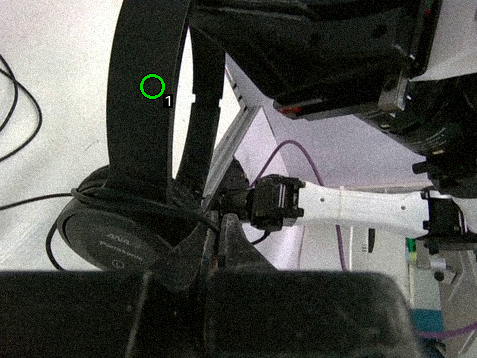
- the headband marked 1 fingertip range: 7 cm
